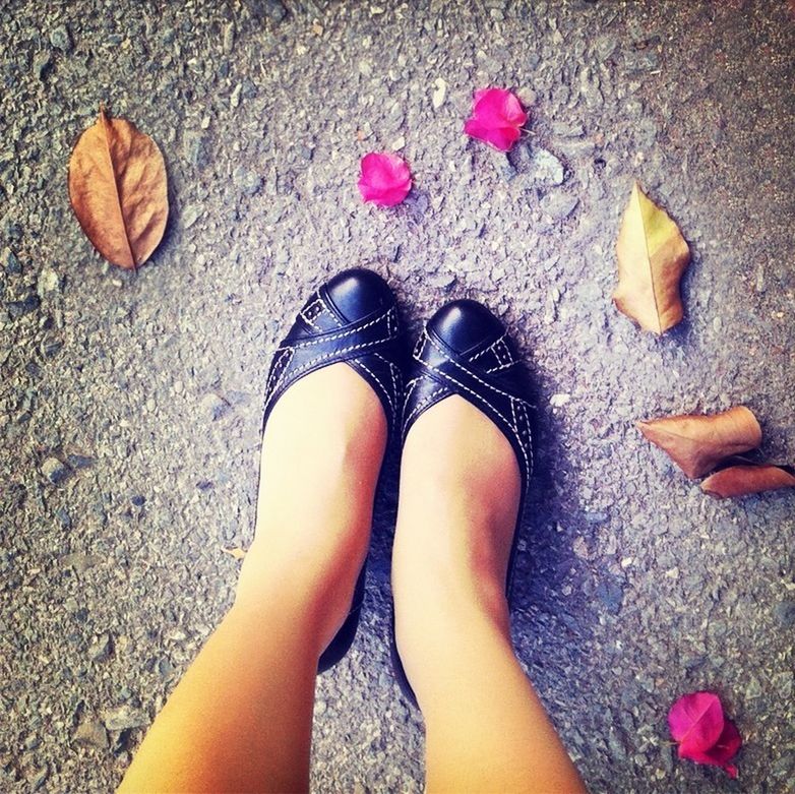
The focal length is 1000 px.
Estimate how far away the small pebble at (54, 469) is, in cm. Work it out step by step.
Edge pixels: (45, 460), (65, 480)
Physical span ≈ 1.9 cm
Span in the image = sqrt((65 - 45)^2 + (480 - 460)^2) = 28 px
Distance from the camera = focal length * physical span / span in the image = 1000 * 1.9 / 28 = 67.9 cm
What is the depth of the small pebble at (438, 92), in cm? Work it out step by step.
Edge pixels: (441, 78), (436, 109)
Physical span ≈ 2.1 cm
Span in the image = sqrt((441 - 436)^2 + (109 - 78)^2) = 31 px
Distance from the camera = focal length * physical span / span in the image = 1000 * 2.1 / 31 = 67.7 cm
